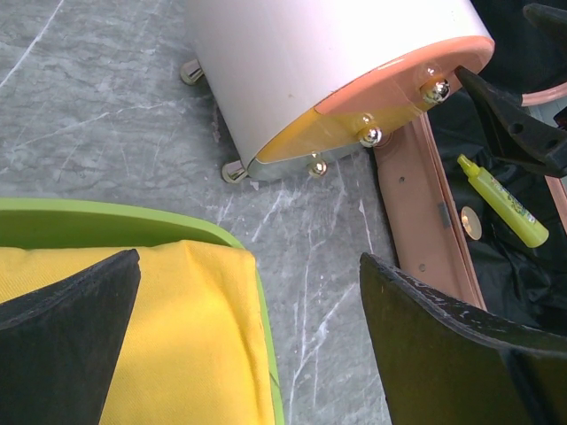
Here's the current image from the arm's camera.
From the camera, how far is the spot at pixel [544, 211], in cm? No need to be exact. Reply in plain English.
Roughly 74 centimeters from the viewpoint.
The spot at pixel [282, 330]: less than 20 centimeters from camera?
No
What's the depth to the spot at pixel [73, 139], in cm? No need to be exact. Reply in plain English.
The camera is 34 centimeters from the spot at pixel [73, 139].
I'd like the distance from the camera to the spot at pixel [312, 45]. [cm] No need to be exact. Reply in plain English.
28 centimeters from the camera.
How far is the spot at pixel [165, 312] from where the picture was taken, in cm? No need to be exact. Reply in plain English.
Looks like 26 centimeters.
